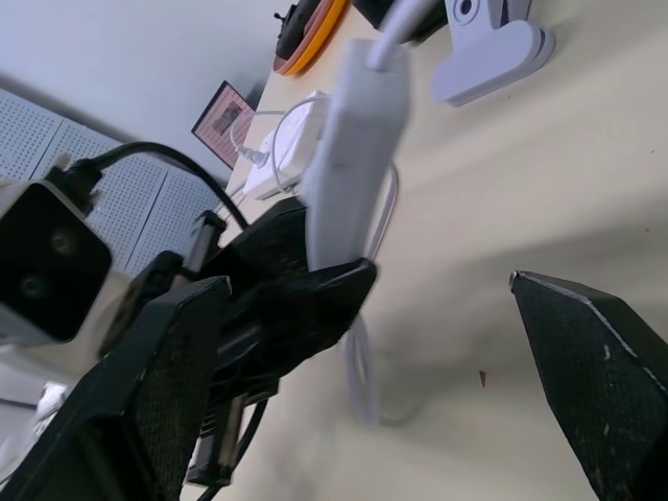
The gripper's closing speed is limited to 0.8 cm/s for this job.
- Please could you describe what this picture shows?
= A black robot gripper holds a white rectangular object with a cable over a pale table, with a grey clip-like object, other cables and a white box-like device further back.
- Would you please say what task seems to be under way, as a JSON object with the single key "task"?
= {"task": "handling a white object with a cable using a black robot gripper"}
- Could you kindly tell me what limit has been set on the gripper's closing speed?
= The gripper's closing speed is limited to 0.8 cm/s.
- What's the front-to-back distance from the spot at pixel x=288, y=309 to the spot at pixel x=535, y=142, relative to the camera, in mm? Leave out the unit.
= 82
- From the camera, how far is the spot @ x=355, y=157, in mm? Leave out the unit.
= 82
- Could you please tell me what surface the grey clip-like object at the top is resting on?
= On the pale tabletop
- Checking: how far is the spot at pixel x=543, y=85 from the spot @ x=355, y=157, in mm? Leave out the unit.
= 170
